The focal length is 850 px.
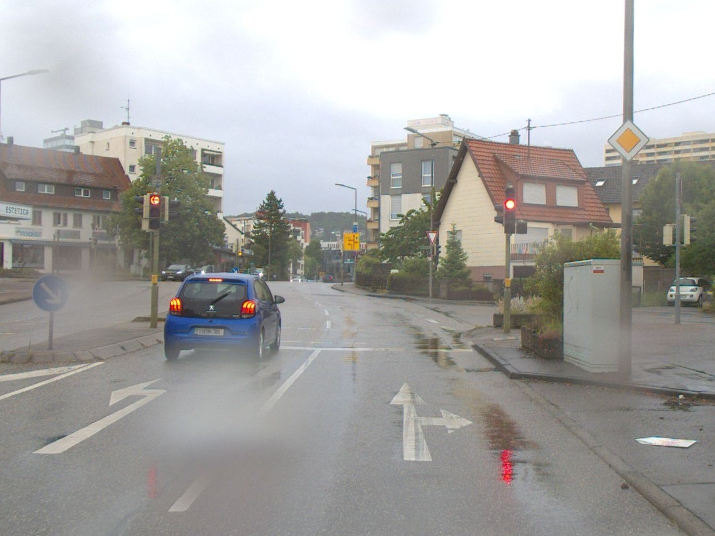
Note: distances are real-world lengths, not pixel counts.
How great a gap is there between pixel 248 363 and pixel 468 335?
791 centimetres

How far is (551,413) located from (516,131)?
45426mm

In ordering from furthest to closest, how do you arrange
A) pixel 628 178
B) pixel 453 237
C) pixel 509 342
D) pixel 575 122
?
pixel 628 178
pixel 453 237
pixel 509 342
pixel 575 122

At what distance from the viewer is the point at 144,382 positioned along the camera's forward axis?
11600 mm

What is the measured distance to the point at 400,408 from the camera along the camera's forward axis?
9.57 meters

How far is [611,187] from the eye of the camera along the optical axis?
70.7 metres

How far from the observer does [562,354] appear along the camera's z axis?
13584 millimetres

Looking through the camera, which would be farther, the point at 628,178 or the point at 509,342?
the point at 628,178

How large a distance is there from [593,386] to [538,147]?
4406 cm

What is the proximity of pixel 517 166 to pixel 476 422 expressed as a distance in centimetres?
4236

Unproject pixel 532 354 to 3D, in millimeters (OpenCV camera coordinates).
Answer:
(3003, 1412, 14424)

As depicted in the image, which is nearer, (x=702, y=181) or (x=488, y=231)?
(x=488, y=231)

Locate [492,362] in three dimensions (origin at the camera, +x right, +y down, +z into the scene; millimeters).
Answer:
(2282, 1534, 14307)

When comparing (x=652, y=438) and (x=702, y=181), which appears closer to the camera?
(x=652, y=438)

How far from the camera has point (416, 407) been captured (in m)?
9.67

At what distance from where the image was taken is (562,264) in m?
14.2

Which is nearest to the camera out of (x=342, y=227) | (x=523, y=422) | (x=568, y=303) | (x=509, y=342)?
(x=523, y=422)

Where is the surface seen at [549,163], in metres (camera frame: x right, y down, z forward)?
(11.81, -6.11, 51.92)

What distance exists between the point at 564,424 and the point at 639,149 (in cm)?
457

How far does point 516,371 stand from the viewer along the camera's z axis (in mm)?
12327

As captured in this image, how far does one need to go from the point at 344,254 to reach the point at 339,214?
3442 mm

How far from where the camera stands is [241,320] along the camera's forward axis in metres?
14.3

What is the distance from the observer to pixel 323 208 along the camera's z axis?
255ft
